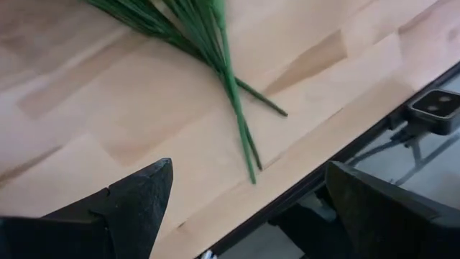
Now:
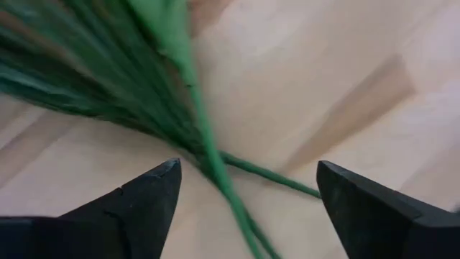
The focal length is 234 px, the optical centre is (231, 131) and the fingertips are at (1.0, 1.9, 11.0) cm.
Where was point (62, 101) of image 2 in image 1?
[148, 25]
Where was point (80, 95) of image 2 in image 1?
[160, 22]
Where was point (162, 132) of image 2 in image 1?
[206, 53]
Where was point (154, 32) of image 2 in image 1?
out of view
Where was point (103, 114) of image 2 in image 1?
[171, 37]
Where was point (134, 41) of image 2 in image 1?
out of view
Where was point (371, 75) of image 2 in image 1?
[322, 41]
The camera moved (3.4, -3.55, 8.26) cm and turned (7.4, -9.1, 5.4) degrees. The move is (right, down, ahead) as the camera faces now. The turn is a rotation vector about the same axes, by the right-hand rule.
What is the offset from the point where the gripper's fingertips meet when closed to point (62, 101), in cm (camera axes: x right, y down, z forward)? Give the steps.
Match in image 1: (148, 25)
Lens distortion: small
Corrected for the turn = (148, 25) rotated by (-7.4, 9.1, -5.4) degrees = (183, 69)
Disparity in x = 183 - 62 = 121 px
Pixels from centre = 183 - 231 = -48 px
Depth = (focal length * move right - pixels from centre * move ahead) / disparity = (234 * 3.4 - (-48) * 8.26) / 121 = (795.6 - (-396.48)) / 121 = 1192.08 / 121 = 9.9 cm
Right of the camera = (x - centre x) * depth / focal length = (62 - 231) * 9.9 / 234 = -7.2 cm
Down from the camera = (y - centre y) * depth / focal length = (101 - 131) * 9.9 / 234 = -1.3 cm
From the fingertips = (right, down, depth) - fingertips = (-7.2, -1.3, 9.9) - (1.0, 1.9, 11.0) = (-8.2, -3.2, -1.1) cm
Would closing now pinch that exact spot? no
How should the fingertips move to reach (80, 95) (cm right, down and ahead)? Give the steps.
Match in image 1: (160, 22)
Lens distortion: small
Corrected for the turn = (160, 22) rotated by (-7.4, 9.1, -5.4) degrees = (194, 65)
Disparity in x = 194 - 80 = 114 px
Pixels from centre = 194 - 231 = -37 px
Depth = (focal length * move right - pixels from centre * move ahead) / disparity = (234 * 3.4 - (-37) * 8.26) / 114 = (795.6 - (-305.62)) / 114 = 1101.22 / 114 = 9.7 cm
Right of the camera = (x - centre x) * depth / focal length = (80 - 231) * 9.7 / 234 = -6.3 cm
Down from the camera = (y - centre y) * depth / focal length = (95 - 131) * 9.7 / 234 = -1.5 cm
From the fingertips = (right, down, depth) - fingertips = (-6.3, -1.5, 9.7) - (1.0, 1.9, 11.0) = (-7.3, -3.4, -1.3) cm
Would closing now pinch that exact spot? no
